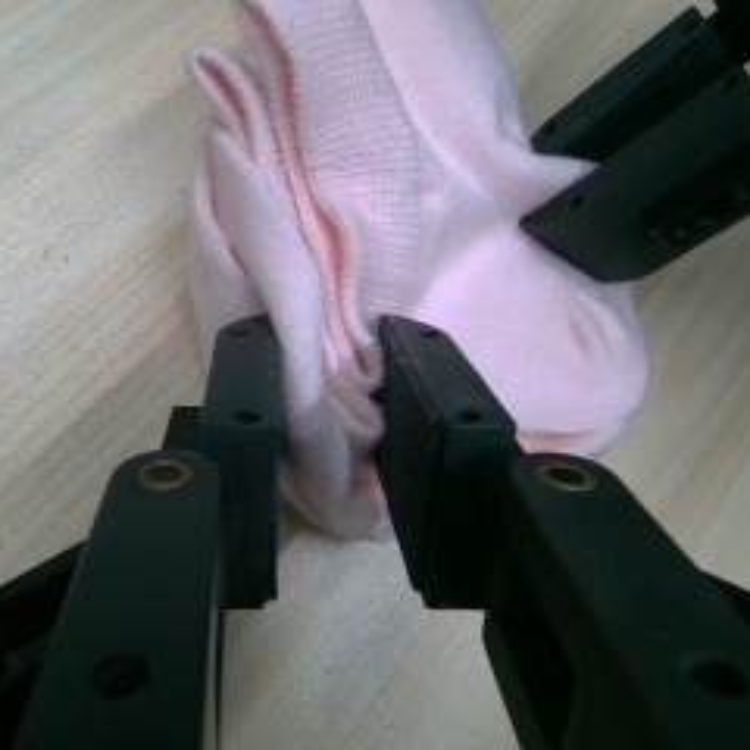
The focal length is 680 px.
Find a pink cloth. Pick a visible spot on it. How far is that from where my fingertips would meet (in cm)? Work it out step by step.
Where the fingertips would meet: pixel (341, 387), depth: about 11.2 cm
Pink cloth: pixel (370, 182), depth: about 9.9 cm
Ahead = object depth - fingertip depth = 9.9 - 11.2 = -1.3 cm
Right of the fingertips: about 0.3 cm
Down from the fingertips: about -3.0 cm
Straight-line distance = sqrt(ahead^2 + right^2 + down^2) = sqrt((-1.3)^2 + 0.3^2 + (-3.0)^2) = 3.3 cm
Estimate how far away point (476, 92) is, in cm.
10.9
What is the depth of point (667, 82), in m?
0.117
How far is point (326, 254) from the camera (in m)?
0.099
